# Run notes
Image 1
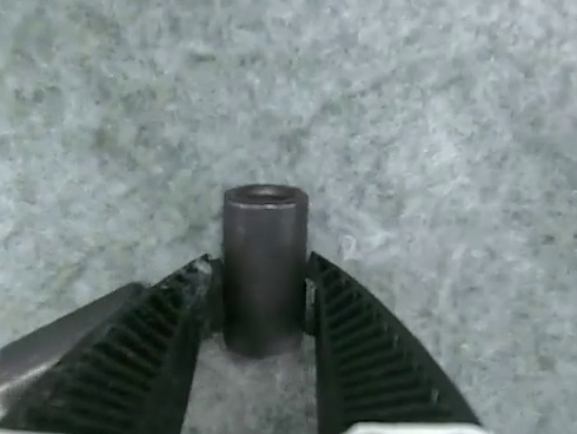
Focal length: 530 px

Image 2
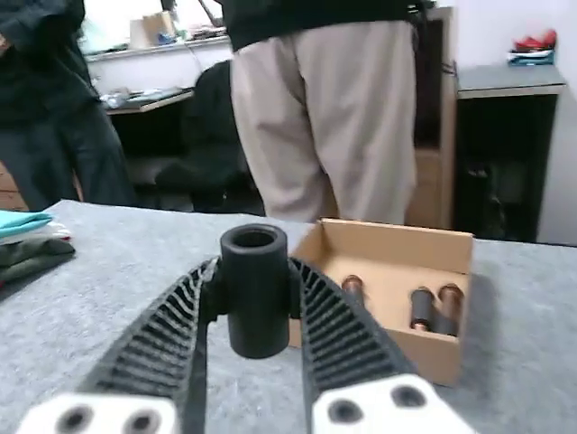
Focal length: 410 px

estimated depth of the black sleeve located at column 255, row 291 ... 12 centimeters
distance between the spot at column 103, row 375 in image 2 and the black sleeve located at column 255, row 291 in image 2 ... 5 centimeters
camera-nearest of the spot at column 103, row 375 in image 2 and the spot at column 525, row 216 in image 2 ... The spot at column 103, row 375 in image 2
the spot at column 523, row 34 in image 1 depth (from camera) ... 11 centimeters
